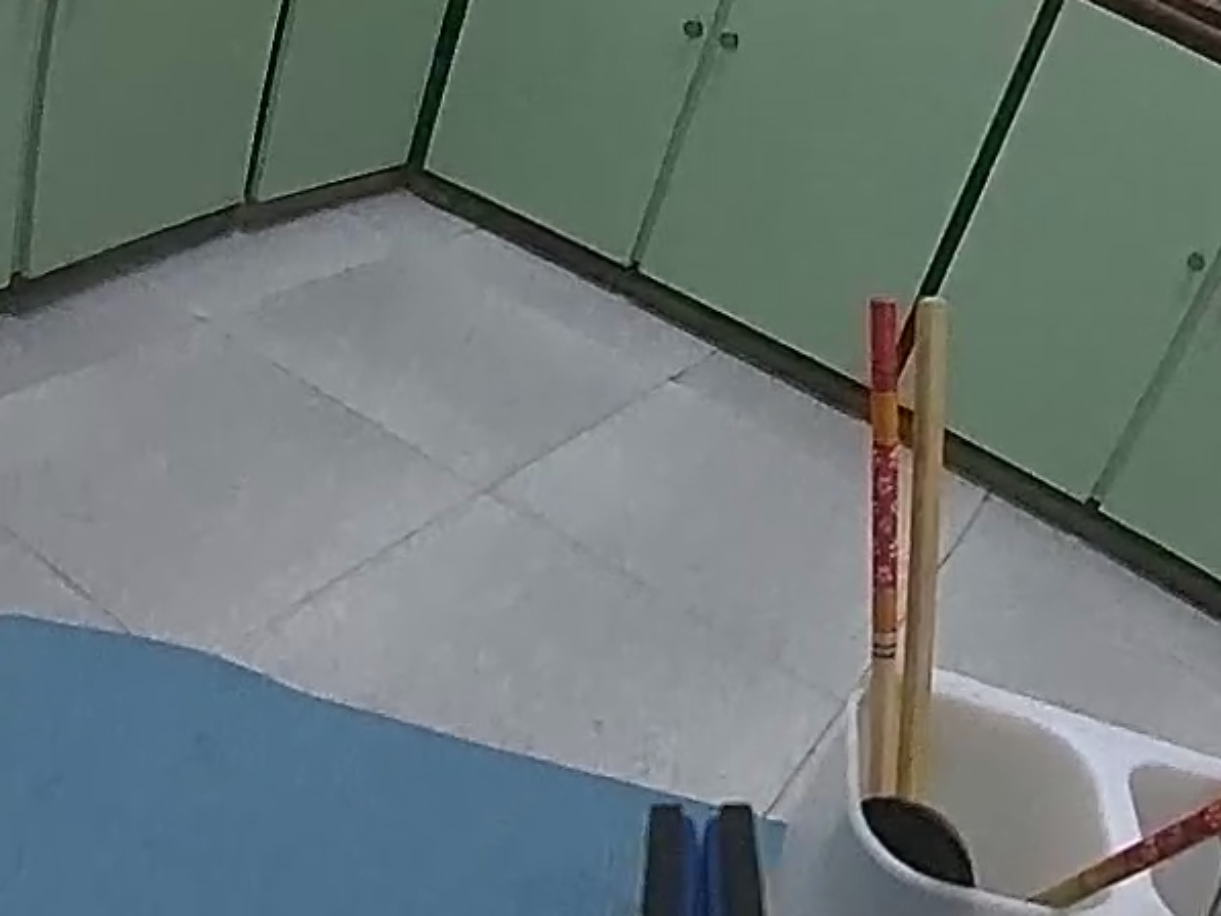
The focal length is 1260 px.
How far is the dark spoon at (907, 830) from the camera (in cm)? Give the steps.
True size ≈ 3.0 cm
Opposite edges: (861, 804), (973, 868)
Size in pixels = √((973 - 861)² + (868 - 804)²) = 129 px
Distance = focal length × true size / size in pixels = 1260 × 3.0 / 129 = 29.3 cm
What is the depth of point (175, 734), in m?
0.38
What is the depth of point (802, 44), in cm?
178.3
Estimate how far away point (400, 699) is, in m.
1.16
